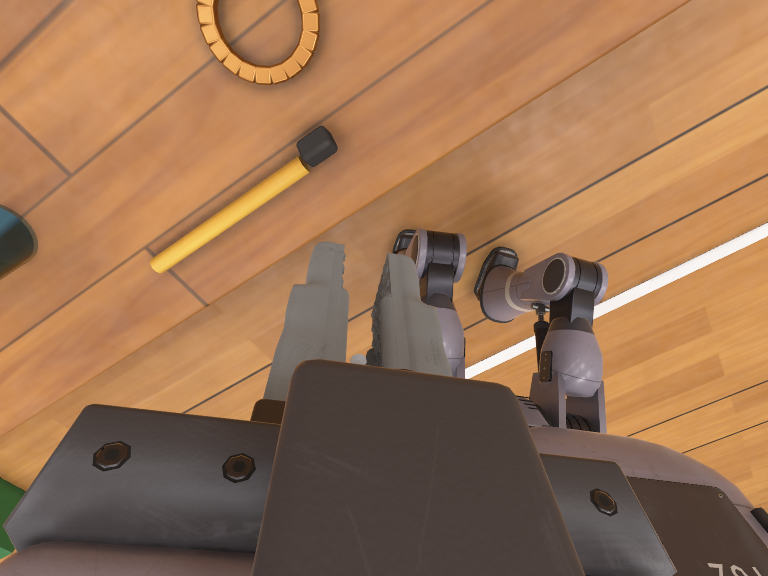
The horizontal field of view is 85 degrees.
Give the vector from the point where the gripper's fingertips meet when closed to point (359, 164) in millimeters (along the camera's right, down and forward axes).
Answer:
(-17, -129, 293)

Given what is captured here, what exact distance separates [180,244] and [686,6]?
4.167 feet

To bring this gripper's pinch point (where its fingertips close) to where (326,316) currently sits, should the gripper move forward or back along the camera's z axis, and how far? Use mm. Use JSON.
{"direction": "back", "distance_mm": 44}

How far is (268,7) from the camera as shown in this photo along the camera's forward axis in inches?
14.83

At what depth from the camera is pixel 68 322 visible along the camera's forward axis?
1.768 ft

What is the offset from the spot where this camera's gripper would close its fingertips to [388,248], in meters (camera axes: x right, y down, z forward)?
(0.023, -0.120, 1.162)

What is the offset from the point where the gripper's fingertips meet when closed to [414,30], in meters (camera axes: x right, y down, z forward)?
(0.037, -0.234, 0.232)

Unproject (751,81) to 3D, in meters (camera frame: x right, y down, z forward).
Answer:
(0.966, -0.543, 1.112)

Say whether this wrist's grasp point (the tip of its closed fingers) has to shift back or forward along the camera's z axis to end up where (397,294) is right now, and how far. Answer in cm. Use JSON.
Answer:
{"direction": "back", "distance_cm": 2.8}

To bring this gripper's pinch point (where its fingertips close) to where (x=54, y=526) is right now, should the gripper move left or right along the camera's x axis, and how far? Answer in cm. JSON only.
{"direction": "left", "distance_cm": 3.1}

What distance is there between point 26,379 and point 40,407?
0.054 meters

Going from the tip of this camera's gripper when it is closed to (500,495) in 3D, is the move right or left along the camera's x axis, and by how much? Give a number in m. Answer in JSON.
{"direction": "right", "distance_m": 0.022}

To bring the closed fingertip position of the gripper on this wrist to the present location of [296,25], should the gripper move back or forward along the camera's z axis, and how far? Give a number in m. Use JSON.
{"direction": "forward", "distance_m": 0.226}

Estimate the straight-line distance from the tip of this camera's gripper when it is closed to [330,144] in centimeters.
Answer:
28.9

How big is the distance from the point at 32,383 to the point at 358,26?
629mm

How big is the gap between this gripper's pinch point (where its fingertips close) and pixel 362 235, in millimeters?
1148

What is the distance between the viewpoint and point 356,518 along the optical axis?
39mm

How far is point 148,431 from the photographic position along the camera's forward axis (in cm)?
6.5

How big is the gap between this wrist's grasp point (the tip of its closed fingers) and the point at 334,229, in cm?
114.5

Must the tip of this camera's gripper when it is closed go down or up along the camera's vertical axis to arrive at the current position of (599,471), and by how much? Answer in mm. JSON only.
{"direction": "down", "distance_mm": 37}
